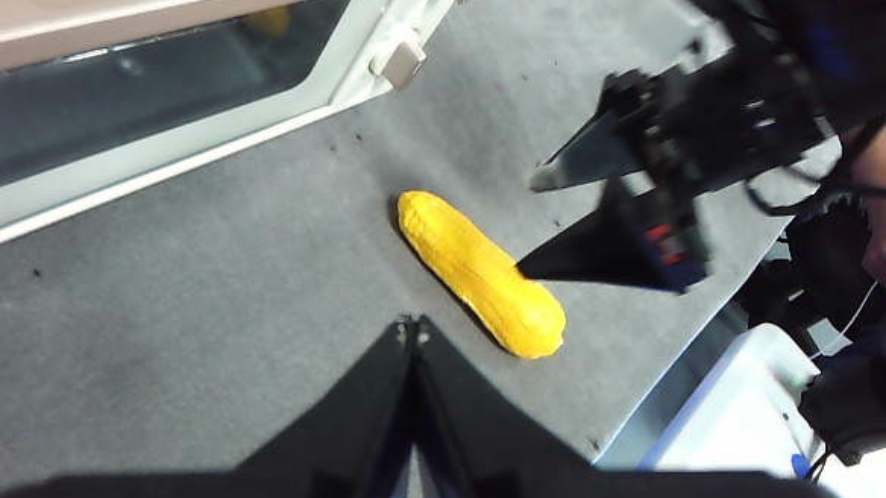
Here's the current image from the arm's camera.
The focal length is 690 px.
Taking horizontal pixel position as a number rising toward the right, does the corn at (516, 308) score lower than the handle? no
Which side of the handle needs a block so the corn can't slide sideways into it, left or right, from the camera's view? right
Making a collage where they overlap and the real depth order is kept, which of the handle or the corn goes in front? the handle
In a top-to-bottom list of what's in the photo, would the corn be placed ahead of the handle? no
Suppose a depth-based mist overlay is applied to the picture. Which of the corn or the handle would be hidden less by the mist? the handle
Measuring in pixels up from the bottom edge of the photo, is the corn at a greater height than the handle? no
